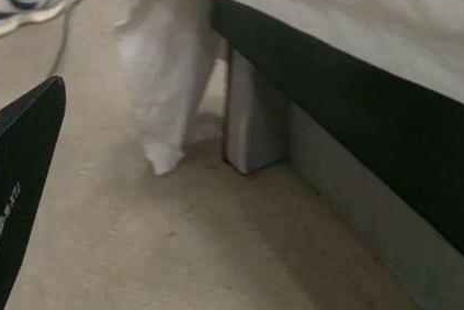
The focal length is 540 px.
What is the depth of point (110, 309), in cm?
67.0
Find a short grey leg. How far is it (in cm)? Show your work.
Position in the image: (253, 115)
Endpoints: (224, 112), (287, 112)
Span in pixels = 287 − 224 = 63 px
Real span ≈ 10.8 cm
Distance = focal length × real span ÷ span in pixels = 540 × 10.8 ÷ 63 = 92.6 cm
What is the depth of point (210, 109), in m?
1.063
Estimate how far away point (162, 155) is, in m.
0.890
